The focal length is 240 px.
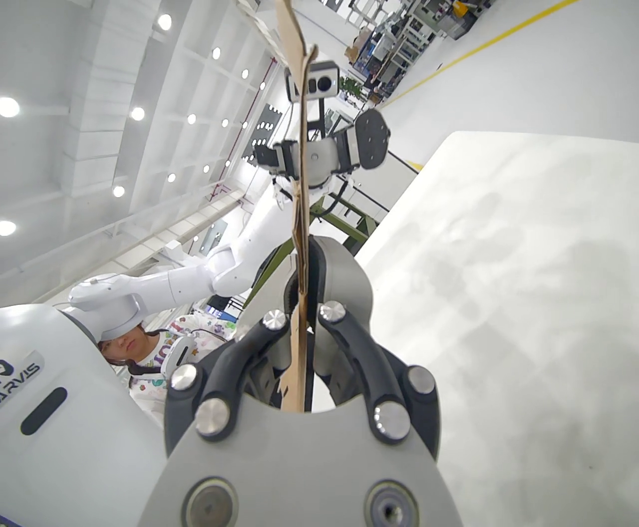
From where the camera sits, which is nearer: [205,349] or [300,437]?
[300,437]

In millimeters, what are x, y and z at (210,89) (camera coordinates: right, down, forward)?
(-2199, -3470, 5008)

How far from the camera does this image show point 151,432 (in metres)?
0.404

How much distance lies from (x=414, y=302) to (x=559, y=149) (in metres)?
0.261

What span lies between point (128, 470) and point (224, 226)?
6.522 m

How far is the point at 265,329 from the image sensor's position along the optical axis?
0.079 meters

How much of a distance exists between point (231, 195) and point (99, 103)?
3550 millimetres

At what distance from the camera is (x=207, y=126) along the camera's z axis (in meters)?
5.574

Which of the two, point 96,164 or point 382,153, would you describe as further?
point 96,164

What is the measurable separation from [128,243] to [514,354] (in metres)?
6.590

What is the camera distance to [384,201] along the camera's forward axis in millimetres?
1541

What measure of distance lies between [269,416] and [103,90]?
5314 millimetres

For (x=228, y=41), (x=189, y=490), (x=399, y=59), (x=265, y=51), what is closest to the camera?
(x=189, y=490)

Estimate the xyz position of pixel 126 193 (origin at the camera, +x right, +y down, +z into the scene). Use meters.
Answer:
(-3.741, -1.115, 4.643)

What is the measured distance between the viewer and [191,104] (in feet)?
15.643

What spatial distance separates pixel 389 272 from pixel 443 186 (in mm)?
191

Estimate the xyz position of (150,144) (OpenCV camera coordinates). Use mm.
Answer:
(-3152, -2037, 4511)

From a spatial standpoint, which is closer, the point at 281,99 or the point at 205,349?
the point at 205,349

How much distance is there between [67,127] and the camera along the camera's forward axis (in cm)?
342.6

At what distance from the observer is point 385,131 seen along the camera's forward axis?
0.830 ft

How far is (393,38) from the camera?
11.775ft

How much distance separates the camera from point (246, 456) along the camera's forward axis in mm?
51

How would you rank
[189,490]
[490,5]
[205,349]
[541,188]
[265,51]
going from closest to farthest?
[189,490] < [541,188] < [205,349] < [490,5] < [265,51]
